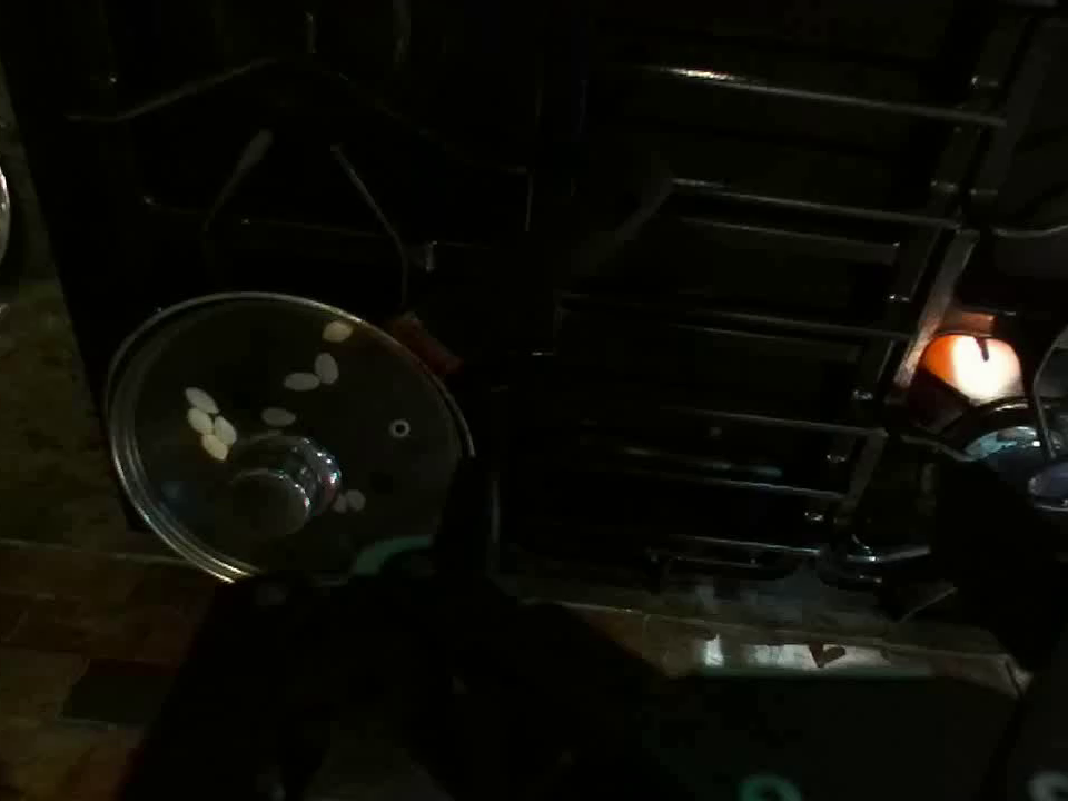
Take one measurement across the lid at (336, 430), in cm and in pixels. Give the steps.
True span ~ 19.5 cm
Edge pixels: (108, 443), (463, 424)
Apparent span = sqrt((463 - 108)**2 + (443 - 424)**2) = 356 px
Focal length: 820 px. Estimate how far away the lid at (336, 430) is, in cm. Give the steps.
Depth = focal length * true span / apparent span = 820 * 19.5 / 356 = 44.9 cm
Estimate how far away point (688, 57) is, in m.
0.383
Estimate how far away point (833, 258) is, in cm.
44.2
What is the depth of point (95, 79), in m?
0.407
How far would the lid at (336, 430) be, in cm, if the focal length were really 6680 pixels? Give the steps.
Depth = focal length * true span / apparent span = 6680 * 19.5 / 356 = 365.9 cm
